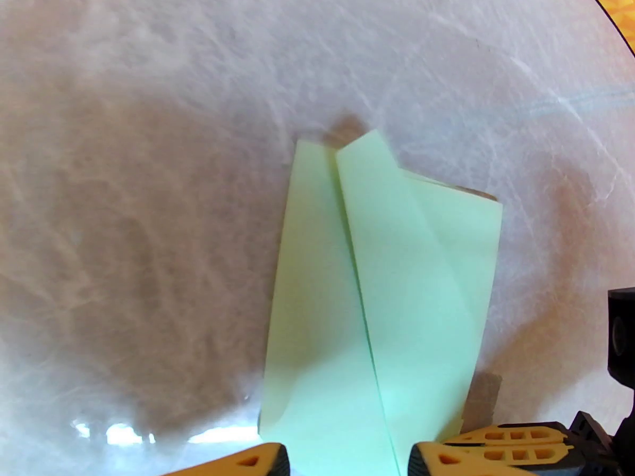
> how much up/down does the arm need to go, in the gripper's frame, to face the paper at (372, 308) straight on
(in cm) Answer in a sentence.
In the wrist camera image, the vertical offset of the paper at (372, 308) from the gripper's pointing line is 1.5 cm up.
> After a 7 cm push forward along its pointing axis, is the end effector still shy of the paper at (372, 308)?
No.
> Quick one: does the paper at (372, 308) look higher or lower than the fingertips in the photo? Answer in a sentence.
The paper at (372, 308) is higher in the photo.
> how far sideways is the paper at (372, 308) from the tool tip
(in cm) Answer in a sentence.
The lateral offset of the paper at (372, 308) from the gripper fingertips is 1.9 cm to the right.
